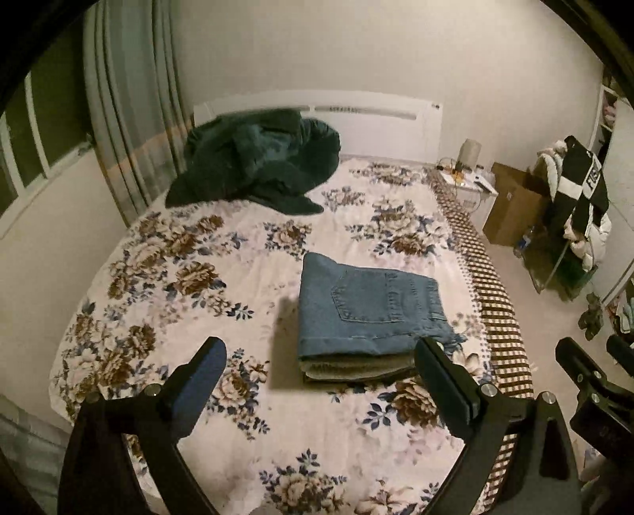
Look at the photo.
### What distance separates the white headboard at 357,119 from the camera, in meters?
1.377 m

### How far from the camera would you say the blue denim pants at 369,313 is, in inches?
18.0 in

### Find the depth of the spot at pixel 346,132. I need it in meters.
1.446 m

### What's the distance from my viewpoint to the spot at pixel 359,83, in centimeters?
123.1 cm

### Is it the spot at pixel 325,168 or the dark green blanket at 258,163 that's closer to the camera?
The dark green blanket at 258,163

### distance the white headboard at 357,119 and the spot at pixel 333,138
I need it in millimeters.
232 mm

